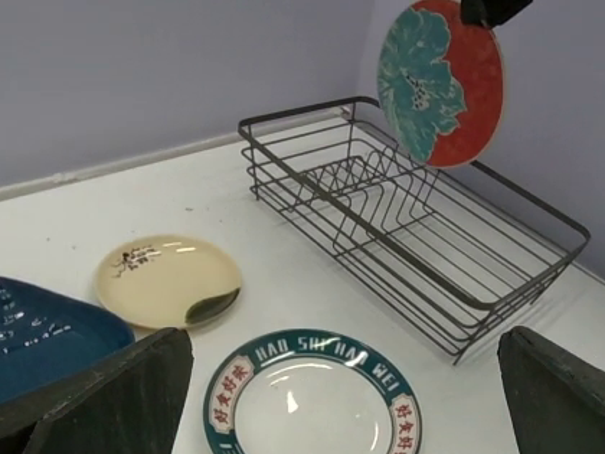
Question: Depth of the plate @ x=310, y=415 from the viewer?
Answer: The depth is 21.0 inches.

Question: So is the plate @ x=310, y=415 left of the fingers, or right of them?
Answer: Left for the plate @ x=310, y=415.

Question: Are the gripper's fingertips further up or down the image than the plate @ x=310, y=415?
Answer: The gripper's fingertips are further up in the image.

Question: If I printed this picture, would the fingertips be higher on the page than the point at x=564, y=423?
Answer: Yes.

